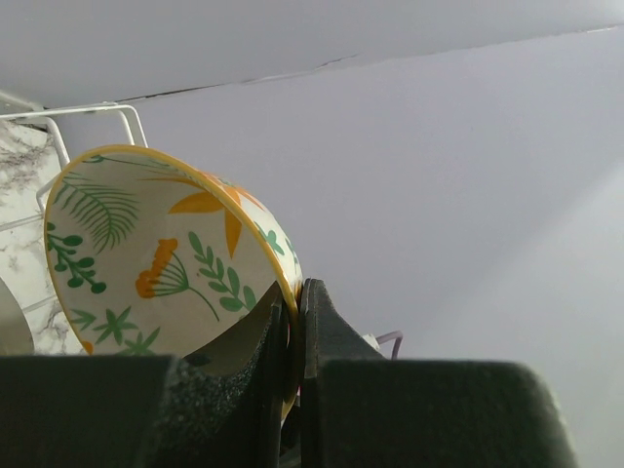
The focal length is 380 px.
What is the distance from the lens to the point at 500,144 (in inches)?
24.50

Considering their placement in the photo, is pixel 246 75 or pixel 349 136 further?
pixel 349 136

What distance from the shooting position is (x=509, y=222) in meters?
0.63

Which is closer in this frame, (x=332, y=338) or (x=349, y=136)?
(x=332, y=338)

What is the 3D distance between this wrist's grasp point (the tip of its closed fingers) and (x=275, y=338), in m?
0.06

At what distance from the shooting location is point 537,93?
24.50 inches

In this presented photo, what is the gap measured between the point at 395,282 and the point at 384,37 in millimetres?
362

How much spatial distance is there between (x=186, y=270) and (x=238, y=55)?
39.9 cm

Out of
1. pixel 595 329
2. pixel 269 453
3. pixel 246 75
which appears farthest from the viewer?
pixel 595 329

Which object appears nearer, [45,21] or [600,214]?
[45,21]

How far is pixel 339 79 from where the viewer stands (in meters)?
0.59

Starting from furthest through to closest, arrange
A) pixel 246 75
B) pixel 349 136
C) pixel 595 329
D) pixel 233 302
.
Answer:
1. pixel 595 329
2. pixel 349 136
3. pixel 246 75
4. pixel 233 302

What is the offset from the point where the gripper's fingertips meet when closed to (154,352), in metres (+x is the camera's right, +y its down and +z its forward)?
(-0.066, 0.033, 0.023)

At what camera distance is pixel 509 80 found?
0.62 metres

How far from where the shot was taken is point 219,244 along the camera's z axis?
170 millimetres

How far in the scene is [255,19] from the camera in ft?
1.32

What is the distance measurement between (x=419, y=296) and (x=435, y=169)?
210mm

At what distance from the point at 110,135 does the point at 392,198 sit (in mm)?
446

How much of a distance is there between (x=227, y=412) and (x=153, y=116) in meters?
0.61

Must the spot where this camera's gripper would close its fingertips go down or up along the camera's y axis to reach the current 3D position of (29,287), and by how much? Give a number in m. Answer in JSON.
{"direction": "down", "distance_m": 0.034}

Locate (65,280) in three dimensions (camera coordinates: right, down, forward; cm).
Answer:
(-10.8, 1.8, 16.4)

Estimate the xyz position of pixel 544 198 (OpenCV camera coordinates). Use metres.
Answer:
(0.383, -0.068, 0.633)

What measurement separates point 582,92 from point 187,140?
0.65m

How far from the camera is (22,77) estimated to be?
428mm

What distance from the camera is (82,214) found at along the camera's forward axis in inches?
6.18

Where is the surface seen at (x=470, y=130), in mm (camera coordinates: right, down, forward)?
(251, -177, 617)

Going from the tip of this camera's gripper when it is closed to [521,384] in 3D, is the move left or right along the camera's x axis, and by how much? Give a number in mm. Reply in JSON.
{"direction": "right", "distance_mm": 26}
